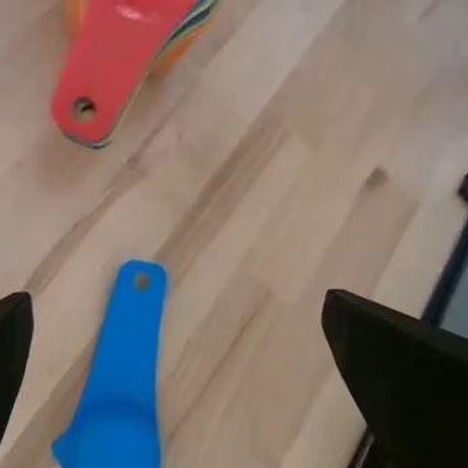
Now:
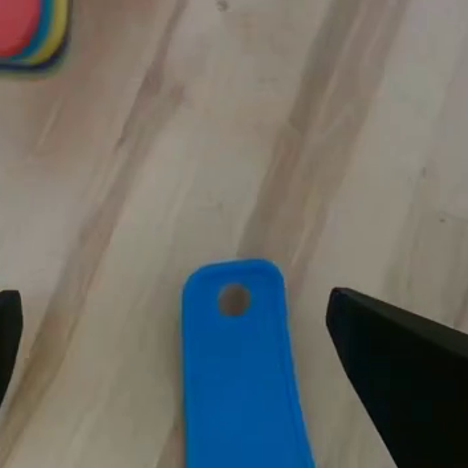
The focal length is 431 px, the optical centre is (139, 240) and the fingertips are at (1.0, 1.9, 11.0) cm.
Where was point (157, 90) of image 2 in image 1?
[133, 167]
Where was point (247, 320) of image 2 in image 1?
[146, 293]
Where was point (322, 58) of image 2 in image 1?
[219, 179]
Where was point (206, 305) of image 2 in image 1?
[128, 280]
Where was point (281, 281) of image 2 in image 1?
[167, 281]
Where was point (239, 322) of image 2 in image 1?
[142, 294]
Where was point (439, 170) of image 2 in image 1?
[257, 253]
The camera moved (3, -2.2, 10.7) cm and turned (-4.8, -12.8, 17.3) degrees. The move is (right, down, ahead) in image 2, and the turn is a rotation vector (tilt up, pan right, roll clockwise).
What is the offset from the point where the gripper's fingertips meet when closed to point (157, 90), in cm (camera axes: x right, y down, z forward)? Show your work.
In image 1: (133, 167)
Lens distortion: small
Corrected for the turn = (133, 167) rotated by (4.8, 12.8, -17.3) degrees = (202, 119)
Shift in x = 202 - 157 = 45 px
Pixels from centre = 202 - 139 = 63 px
Depth = (focal length * move right - pixels from centre * move ahead) / shift = (431 * 3 - 63 * 10.7) / 45 = (1293 - 674.1) / 45 = 618.9 / 45 = 13.8 cm
Right of the camera = (x - centre x) * depth / focal length = (157 - 139) * 13.8 / 431 = 0.6 cm
Down from the camera = (y - centre y) * depth / focal length = (90 - 240) * 13.8 / 431 = -4.8 cm
From the fingertips = (right, down, depth) - fingertips = (0.6, -4.8, 13.8) - (1.0, 1.9, 11.0) = (-0.4, -6.7, 2.8) cm
Would closing now pinch that exact spot? no
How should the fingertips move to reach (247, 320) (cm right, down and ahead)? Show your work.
In image 1: (146, 293)
Lens distortion: small
Corrected for the turn = (146, 293) rotated by (4.8, 12.8, -17.3) degrees = (253, 239)
Shift in y = 239 - 320 = -81 px
Pixels from centre = 239 - 240 = -1 px
Depth = (focal length * move down - pixels from centre * move ahead) / shift = (431 * (-2.2) - (-1) * 10.7) / (-81) = (-948.2 - (-10.7)) / (-81) = -937.5 / (-81) = 11.6 cm
Right of the camera = (x - centre x) * depth / focal length = (247 - 139) * 11.6 / 431 = 2.9 cm
Down from the camera = (y - centre y) * depth / focal length = (320 - 240) * 11.6 / 431 = 2.2 cm
From the fingertips = (right, down, depth) - fingertips = (2.9, 2.2, 11.6) - (1.0, 1.9, 11.0) = (1.9, 0.3, 0.6) cm
Would closing now pinch that exact spot? maybe
